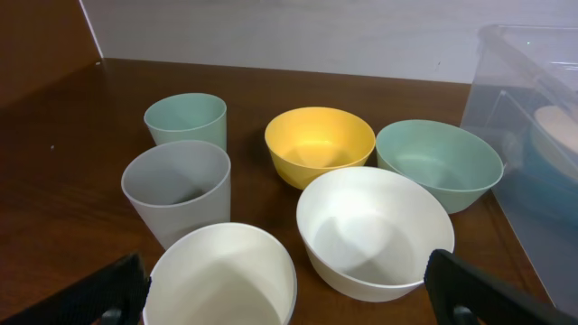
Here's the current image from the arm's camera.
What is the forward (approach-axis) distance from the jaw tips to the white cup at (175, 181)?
15.4 centimeters
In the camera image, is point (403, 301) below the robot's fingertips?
yes
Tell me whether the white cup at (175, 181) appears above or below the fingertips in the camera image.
above
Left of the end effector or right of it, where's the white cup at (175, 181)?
left
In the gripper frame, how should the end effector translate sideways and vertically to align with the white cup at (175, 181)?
left by 10.1 centimeters, then down by 5.6 centimeters
